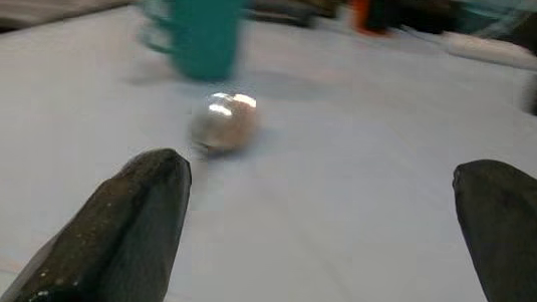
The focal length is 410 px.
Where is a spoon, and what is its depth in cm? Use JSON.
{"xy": [222, 119], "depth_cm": 27.2}
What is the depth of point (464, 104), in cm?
42.7
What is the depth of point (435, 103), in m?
0.418
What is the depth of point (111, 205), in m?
0.068
